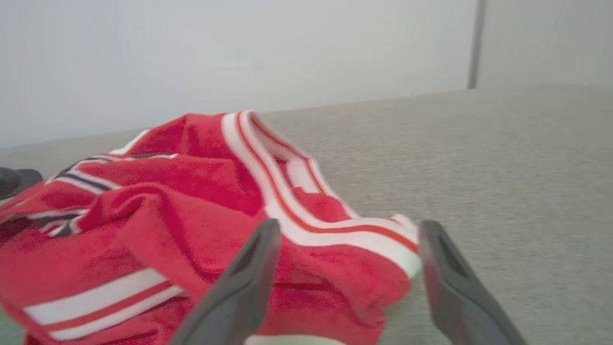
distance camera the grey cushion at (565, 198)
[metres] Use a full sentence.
The grey cushion at (565, 198) sits 0.199 m from the camera.

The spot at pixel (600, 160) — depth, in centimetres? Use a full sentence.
The estimated depth of the spot at pixel (600, 160) from the camera is 22.6 cm.

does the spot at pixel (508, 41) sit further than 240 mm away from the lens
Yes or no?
yes

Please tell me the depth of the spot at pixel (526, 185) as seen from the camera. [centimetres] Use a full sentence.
The z-distance from the camera to the spot at pixel (526, 185) is 21.4 cm.

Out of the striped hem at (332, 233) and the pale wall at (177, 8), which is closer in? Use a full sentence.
Of the striped hem at (332, 233) and the pale wall at (177, 8), nearest the camera position is the striped hem.

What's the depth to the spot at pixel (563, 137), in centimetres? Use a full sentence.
In camera coordinates, the spot at pixel (563, 137) has a depth of 25.8 cm.

